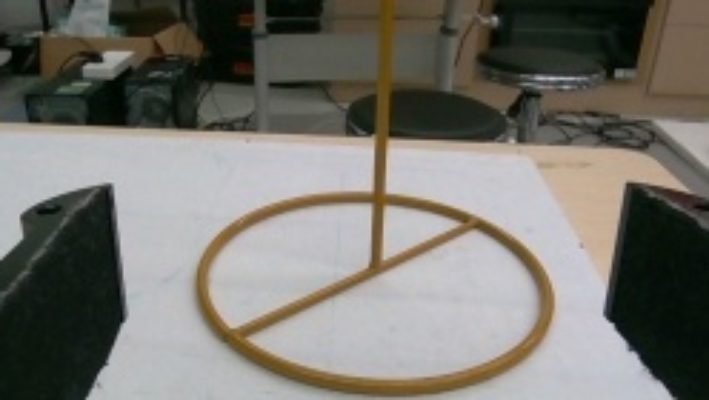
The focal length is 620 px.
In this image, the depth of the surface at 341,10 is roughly 2.466 m.
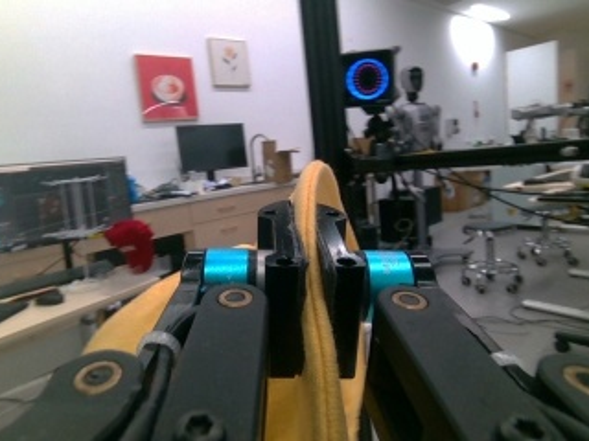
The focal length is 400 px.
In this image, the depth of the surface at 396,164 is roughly 1.058 m.
